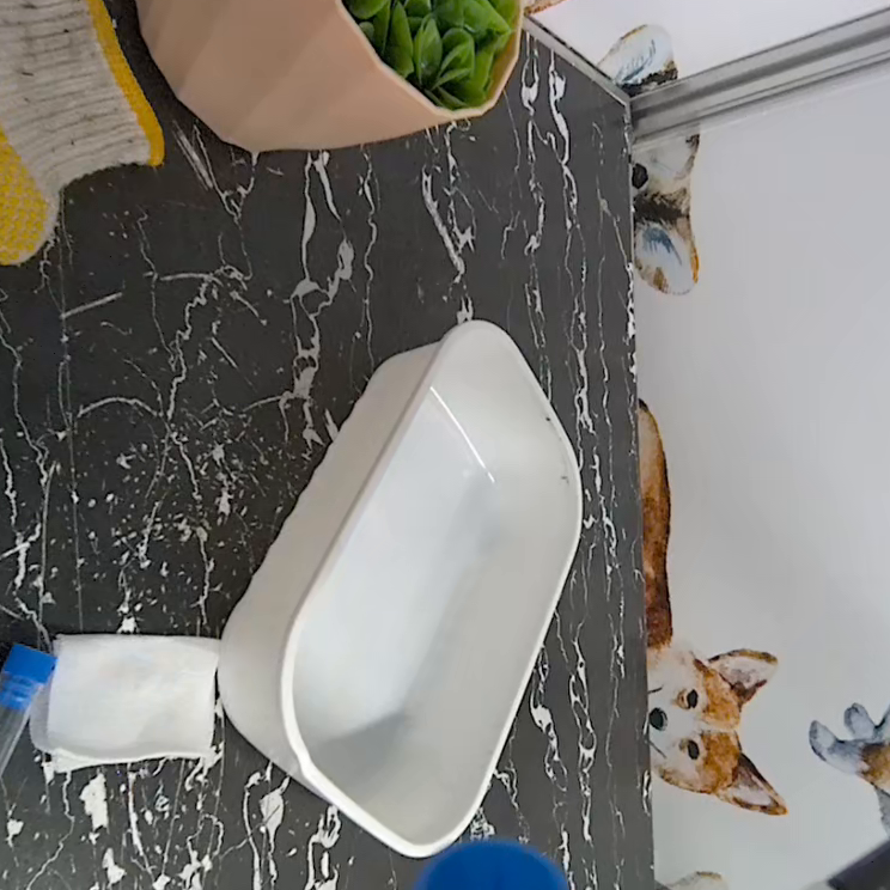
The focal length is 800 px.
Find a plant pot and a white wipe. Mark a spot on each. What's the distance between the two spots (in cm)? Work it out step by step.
Plant pot: pixel (268, 61), depth ≈ 30.5 cm
White wipe: pixel (125, 703), depth ≈ 32.1 cm
Difference across the image ≈ 24.0 cm
Depth difference = 32.1 - 30.5 = 1.6 cm
Total distance = √(difference across the image² + depth difference²) = √(24.0² + 1.6²) = 24.1 cm
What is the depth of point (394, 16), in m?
0.299
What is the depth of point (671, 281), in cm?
79.5
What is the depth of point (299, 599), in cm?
33.3
